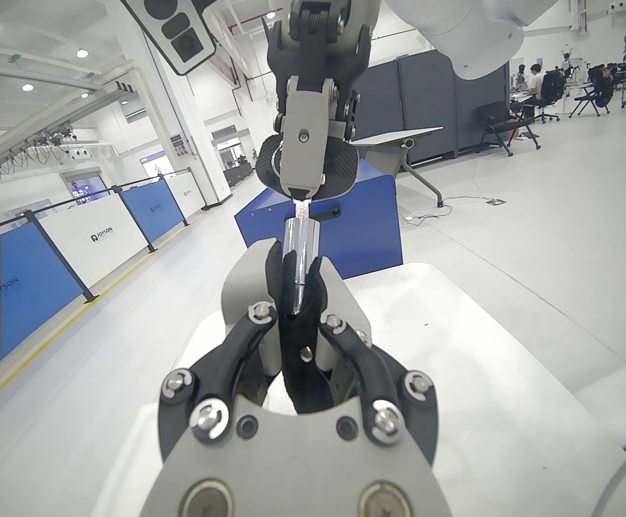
The 3D distance between the surface at 171,220 and the surface at 496,162 comes to 5.52m.
The camera sees the surface at 154,291 at a depth of 2.46m.
Between the surface at 237,319 and the surface at 496,162, the one more in the foreground is the surface at 237,319.
The real-world distance between the surface at 159,290 and the surface at 171,351 is approximately 1.15m.
Going straight from the surface at 154,291 to the surface at 119,319 covers 0.44m.
In the depth comparison of the surface at 159,290 and the surface at 171,351, the closer one is the surface at 171,351.
